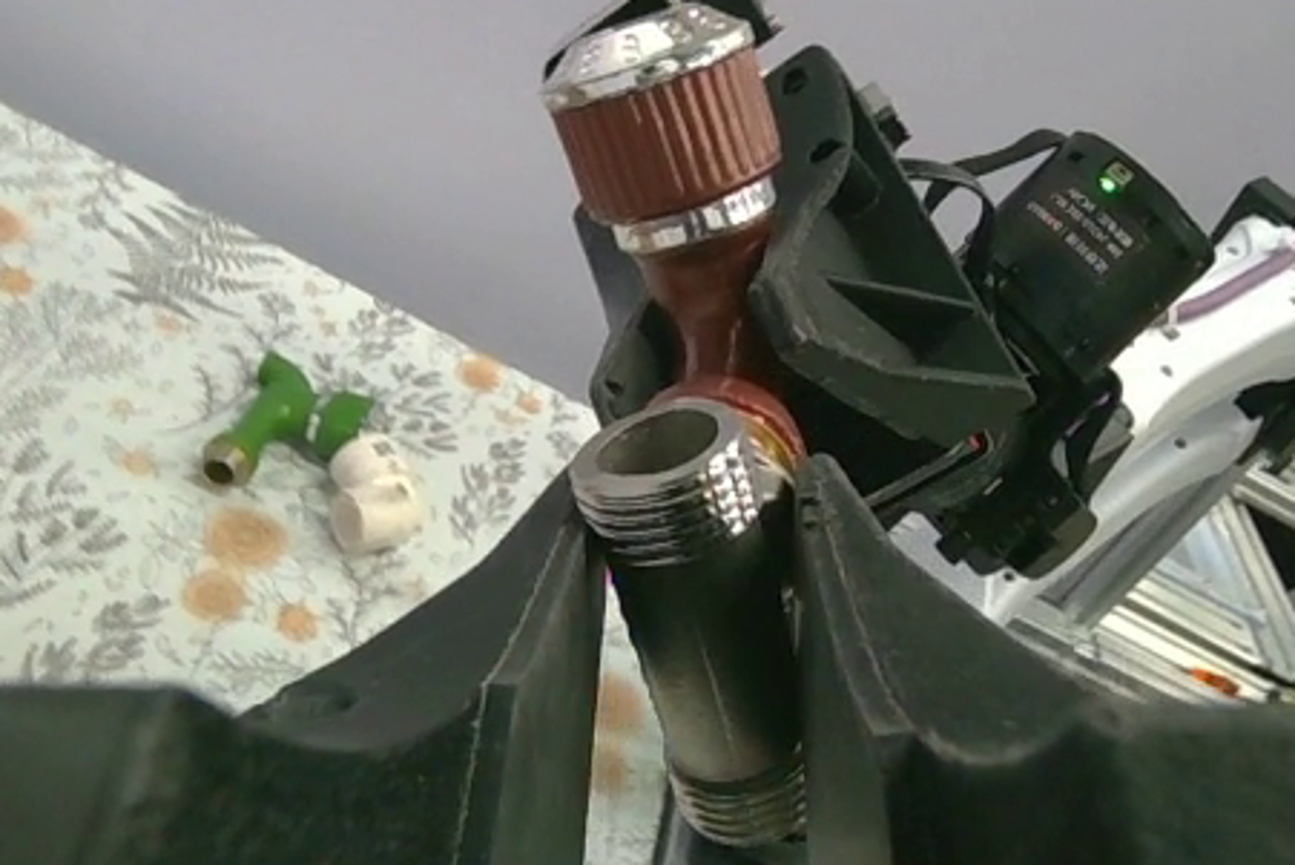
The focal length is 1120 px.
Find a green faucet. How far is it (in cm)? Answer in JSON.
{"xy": [288, 412], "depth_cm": 59.6}
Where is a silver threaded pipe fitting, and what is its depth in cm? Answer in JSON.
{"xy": [676, 484], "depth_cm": 11.4}
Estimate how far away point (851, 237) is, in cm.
24.1
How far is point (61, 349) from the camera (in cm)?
58.6
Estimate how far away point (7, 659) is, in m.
0.443
